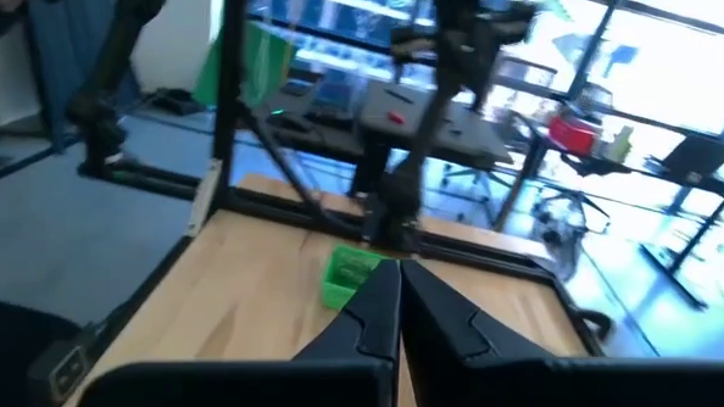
From the camera's viewpoint, the farther of the spot at pixel 688,254 and the spot at pixel 649,172 is the spot at pixel 688,254.
From the camera's viewpoint, the farther of the spot at pixel 224,33 and the spot at pixel 282,96 is the spot at pixel 282,96.
From the camera's viewpoint, the farther of the spot at pixel 332,5 and the spot at pixel 645,299 is the spot at pixel 332,5.
The segment joining the spot at pixel 332,5 and the spot at pixel 282,96 has a length of 2.29m.
